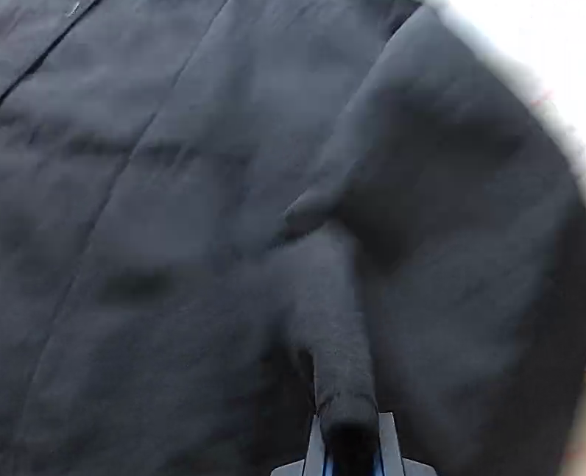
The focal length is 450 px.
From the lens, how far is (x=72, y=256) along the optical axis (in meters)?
0.21

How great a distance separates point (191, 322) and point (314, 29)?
0.25 m

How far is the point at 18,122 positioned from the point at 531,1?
56.0cm

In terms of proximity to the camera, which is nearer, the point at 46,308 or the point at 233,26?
the point at 46,308

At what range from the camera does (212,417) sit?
0.17 m

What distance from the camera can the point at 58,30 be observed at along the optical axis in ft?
1.06

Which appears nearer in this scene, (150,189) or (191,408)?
(191,408)

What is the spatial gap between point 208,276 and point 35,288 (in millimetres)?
89

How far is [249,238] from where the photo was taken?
0.23 meters

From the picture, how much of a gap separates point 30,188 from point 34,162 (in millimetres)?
20

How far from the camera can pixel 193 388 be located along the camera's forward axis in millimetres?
180

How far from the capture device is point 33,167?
0.779ft

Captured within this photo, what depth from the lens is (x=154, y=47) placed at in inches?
12.74

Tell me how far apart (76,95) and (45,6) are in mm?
164

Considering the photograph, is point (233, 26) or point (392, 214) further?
point (233, 26)

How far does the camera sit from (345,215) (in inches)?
8.18

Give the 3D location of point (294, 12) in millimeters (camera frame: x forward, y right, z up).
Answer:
(353, -4, 191)

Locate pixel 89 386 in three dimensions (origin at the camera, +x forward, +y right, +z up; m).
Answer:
(0.176, -0.090, -0.060)

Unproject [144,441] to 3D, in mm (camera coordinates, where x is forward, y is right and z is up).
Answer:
(166, -63, -80)

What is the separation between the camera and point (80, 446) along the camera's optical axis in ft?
0.53

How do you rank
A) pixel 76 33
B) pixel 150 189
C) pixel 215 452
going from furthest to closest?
pixel 76 33 → pixel 150 189 → pixel 215 452

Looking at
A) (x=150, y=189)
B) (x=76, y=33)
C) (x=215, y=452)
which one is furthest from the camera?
(x=76, y=33)

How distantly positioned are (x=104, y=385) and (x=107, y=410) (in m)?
0.01
